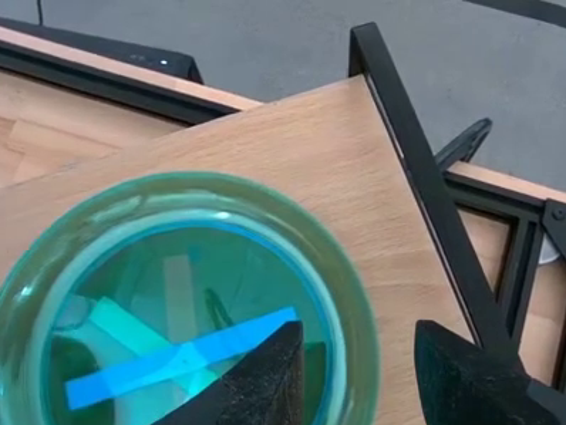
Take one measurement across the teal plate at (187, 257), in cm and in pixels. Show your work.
Real size ~ 15.8 cm
Edge pixels: (6, 280), (378, 371)
Apparent size = sqrt((378 - 6)**2 + (371 - 280)**2) = 383 px
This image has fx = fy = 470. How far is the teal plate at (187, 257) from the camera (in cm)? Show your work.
Depth = focal length * real size / apparent size = 470 * 15.8 / 383 = 19.4 cm
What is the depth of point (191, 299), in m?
0.20
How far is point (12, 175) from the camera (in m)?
0.38
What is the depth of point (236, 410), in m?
0.06
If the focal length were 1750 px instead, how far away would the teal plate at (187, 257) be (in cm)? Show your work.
Depth = focal length * real size / apparent size = 1750 * 15.8 / 383 = 72.2 cm
